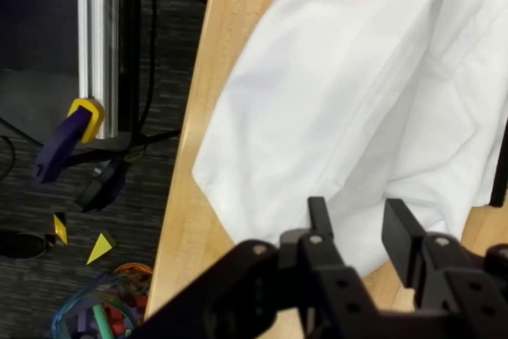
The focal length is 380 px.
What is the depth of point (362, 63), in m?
0.343
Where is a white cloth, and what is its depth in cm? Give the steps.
Pixel: (334, 110)
Edge pixels: (229, 78), (498, 150)
Size in pixels = √((498 - 229)² + (150 - 78)²) = 278 px
Actual size ≈ 25.8 cm
Distance from the camera = focal length · actual size / size in pixels = 380 · 25.8 / 278 = 35.3 cm
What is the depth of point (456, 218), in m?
0.339
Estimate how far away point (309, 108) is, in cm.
36.1
